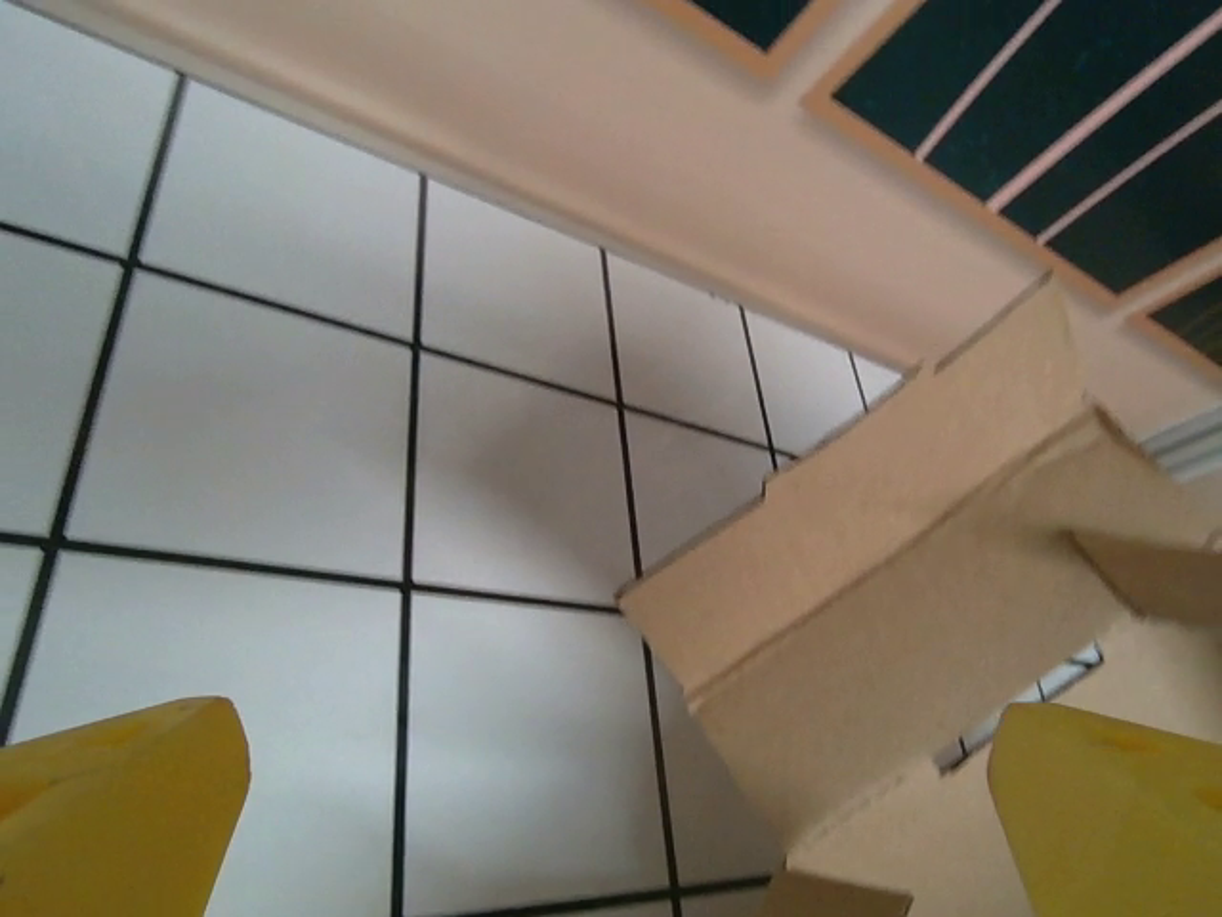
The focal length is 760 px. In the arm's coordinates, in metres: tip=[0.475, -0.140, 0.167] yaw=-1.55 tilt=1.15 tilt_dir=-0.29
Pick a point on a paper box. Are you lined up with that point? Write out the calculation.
Paper box: pixel (982, 530)
Going straight down, the gripper lands at: (281, 858)
Gap right in the picture ≈ 0.141 m
Gap up in the picture ≈ 0.081 m
Picture right, in the arm's axes = (cos(yaw), sin(yaw)) = (cos(-1.55), sin(-1.55)) = (0.021, -1.000)
Picture up, in the arm's axes = (-sin(yaw), cos(yaw)) = (1.000, 0.021)
Move = gap right × picture right + gap up × picture up = 0.141 × (0.021, -1.000) + 0.081 × (1.000, 0.021) = (0.084, -0.139) m
New position = tip + move = (0.475, -0.140) + (0.084, -0.139) = (0.559, -0.279) m
Length of the move = √(0.084² + (-0.139)²) = 0.162 m
Lined up (within 0.02 m)? 0.162 ≥ 0.02, so no
